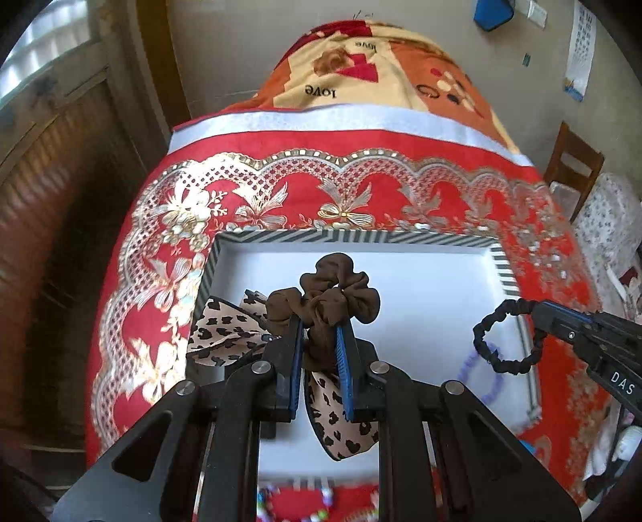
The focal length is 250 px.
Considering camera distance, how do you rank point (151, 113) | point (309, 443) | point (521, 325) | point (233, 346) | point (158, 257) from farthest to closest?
point (151, 113)
point (158, 257)
point (521, 325)
point (309, 443)
point (233, 346)

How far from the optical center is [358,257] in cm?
26.6

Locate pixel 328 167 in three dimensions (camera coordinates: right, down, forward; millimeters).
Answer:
(13, -125, 308)

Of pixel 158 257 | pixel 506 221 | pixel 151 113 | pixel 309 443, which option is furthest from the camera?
pixel 151 113

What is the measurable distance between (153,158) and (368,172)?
53.8cm

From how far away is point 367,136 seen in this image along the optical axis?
319mm

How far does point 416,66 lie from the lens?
39.0 cm

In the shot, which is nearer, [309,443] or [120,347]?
[309,443]

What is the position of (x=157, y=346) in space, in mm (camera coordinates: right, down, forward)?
(-166, 87, 208)

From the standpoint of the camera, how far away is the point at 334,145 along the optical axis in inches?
12.50

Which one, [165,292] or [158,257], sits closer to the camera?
[165,292]

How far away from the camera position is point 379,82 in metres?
0.34

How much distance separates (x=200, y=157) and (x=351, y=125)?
226 millimetres

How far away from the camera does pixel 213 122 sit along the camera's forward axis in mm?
318

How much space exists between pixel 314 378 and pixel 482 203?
1.206 ft

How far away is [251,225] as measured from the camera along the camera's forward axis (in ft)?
0.95

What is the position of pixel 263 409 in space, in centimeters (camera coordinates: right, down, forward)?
(-1.7, 4.5, 6.6)

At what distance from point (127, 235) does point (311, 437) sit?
33.7 centimetres

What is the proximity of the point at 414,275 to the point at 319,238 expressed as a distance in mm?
112

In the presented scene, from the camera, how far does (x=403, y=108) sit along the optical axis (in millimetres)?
322

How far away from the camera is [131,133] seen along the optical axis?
0.38 metres

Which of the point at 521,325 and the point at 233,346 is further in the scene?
the point at 521,325
